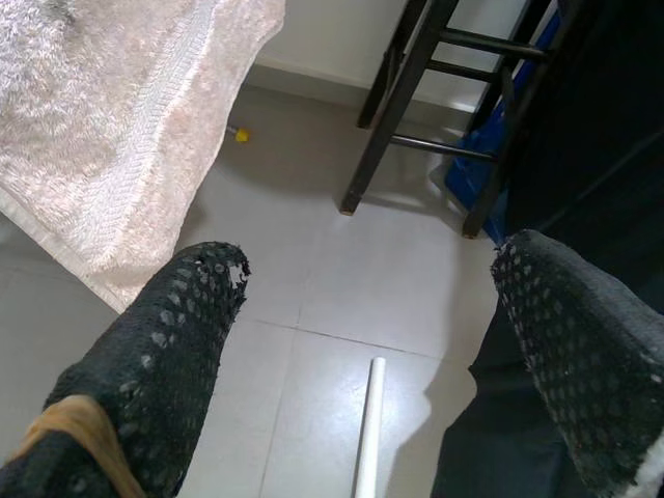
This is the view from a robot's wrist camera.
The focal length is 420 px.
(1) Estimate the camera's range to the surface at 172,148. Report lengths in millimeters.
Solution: Looks like 296 mm.
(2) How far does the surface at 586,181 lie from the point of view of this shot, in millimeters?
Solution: Close to 589 mm.
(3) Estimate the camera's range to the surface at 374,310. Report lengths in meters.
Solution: Approximately 0.905 m.
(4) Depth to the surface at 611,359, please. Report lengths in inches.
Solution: Roughly 2.5 in from the viewpoint.
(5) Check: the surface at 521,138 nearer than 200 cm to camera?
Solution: yes
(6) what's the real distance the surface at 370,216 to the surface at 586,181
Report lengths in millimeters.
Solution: Looks like 497 mm.
